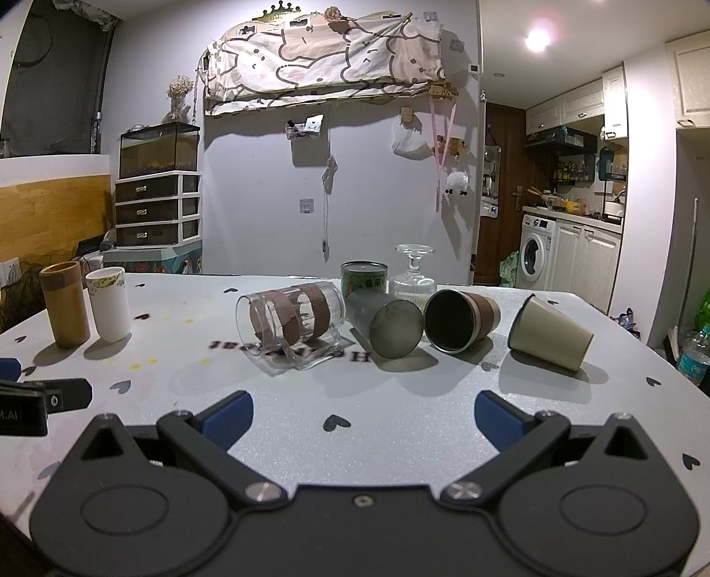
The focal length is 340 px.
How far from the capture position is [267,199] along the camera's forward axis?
1285mm

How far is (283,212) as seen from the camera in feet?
4.248

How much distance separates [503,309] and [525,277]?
259.3 cm

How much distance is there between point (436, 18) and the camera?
1.009m

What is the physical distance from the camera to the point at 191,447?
67 millimetres

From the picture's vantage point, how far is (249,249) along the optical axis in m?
1.344

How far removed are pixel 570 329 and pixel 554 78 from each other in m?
2.496

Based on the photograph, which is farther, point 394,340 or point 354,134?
point 354,134

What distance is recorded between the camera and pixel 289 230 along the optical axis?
1314mm

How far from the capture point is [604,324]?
52.1cm

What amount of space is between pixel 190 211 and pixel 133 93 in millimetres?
729

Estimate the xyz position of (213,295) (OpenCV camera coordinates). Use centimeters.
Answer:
(-27.2, 1.2, 61.9)

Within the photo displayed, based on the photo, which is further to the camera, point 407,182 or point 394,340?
point 407,182

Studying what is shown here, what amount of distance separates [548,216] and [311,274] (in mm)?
2155

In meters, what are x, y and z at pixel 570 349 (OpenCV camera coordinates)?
(0.261, 0.070, 0.351)

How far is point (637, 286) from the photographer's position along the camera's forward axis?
4.510ft

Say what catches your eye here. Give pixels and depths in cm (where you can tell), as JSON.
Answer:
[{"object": "brown sleeve", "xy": [483, 312], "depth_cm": 40.9}, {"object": "brown cup", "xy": [65, 305]}, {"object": "beige cup", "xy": [550, 335], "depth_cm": 36.7}, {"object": "upside-down glass goblet", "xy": [412, 277]}, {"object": "white cup", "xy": [108, 305], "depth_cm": 38.4}, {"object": "frosted grey tumbler", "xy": [387, 325], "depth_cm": 39.4}]

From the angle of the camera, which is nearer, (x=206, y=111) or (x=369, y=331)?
(x=369, y=331)
